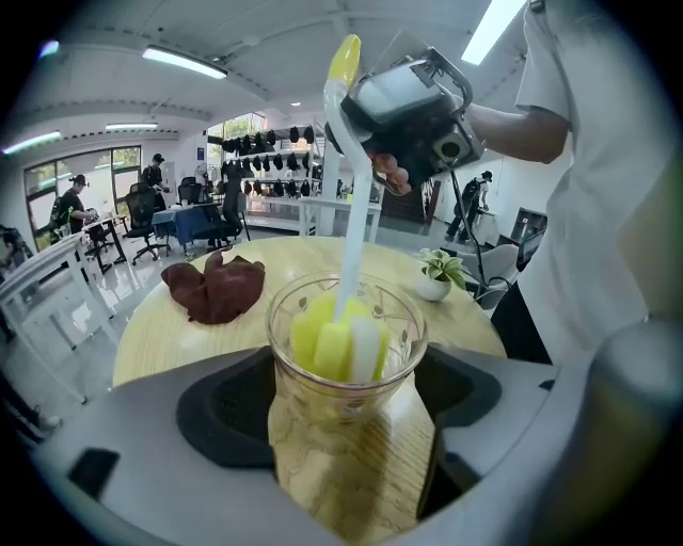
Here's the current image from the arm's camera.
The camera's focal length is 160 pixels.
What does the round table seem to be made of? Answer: It seems to be made of light-coloured wood or a wood-look material.
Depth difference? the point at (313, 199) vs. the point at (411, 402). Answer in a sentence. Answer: The distance from the camera to the point at (313, 199) exceeds that to the point at (411, 402) by 1365 millimetres.
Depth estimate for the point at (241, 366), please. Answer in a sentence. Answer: The point at (241, 366) sits 63 millimetres from the camera.
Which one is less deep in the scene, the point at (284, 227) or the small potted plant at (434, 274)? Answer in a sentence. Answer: Looking at the point at (284, 227) and the small potted plant at (434, 274), what sits nearer the lens is the small potted plant at (434, 274).
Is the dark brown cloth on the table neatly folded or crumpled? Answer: The dark brown cloth is crumpled in a heap.
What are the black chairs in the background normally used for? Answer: Sitting on
